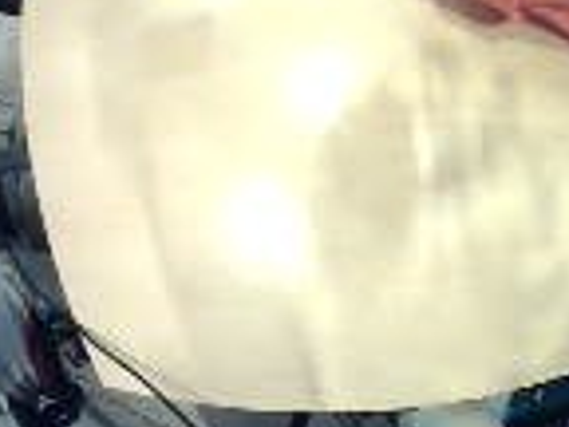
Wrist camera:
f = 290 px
Prompt: What's the spatial distance between the table @ [270, 128] and the spot at [507, 124]? (in cm) Roughly is fine. Spell it out.
Response: Seventeen centimetres

Prompt: What's the spatial distance between the spot at [424, 314] and the spot at [207, 148]? (in cm) Roughly is fine. Spell it out.
Response: Twenty-two centimetres

Prompt: What's the spatial distance between the spot at [191, 239] and the spot at [440, 318]? (in cm) Roughly is fine. Spell it out.
Response: Twenty-two centimetres

Prompt: What's the spatial distance between the spot at [278, 100] and the spot at [37, 1]? (in cm) Roughly is fine. Spell it out.
Response: Thirty-three centimetres

Prompt: Please tell me the depth of the spot at [424, 314] as seen from the camera. (in cm) Roughly is fine. Spell it out.
Response: Twenty-two centimetres

